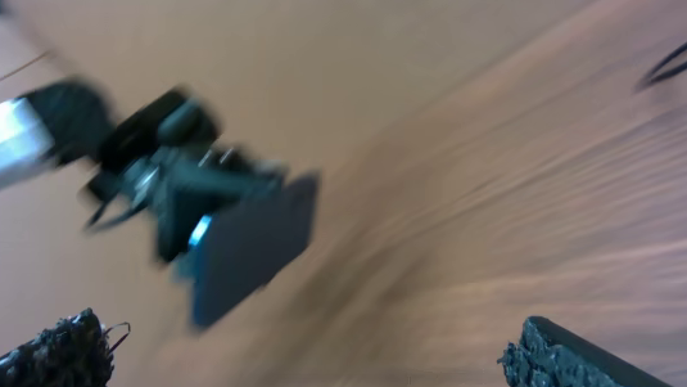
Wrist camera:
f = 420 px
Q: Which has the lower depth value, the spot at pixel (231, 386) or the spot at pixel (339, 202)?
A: the spot at pixel (231, 386)
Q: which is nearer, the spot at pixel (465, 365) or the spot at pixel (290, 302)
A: the spot at pixel (465, 365)
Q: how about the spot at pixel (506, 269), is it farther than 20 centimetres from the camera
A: yes
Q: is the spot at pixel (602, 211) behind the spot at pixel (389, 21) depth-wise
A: no
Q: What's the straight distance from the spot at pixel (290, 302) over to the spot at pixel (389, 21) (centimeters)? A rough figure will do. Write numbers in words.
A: forty-three centimetres
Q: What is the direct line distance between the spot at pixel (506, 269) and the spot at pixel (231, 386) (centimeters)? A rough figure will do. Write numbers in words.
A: thirty-nine centimetres
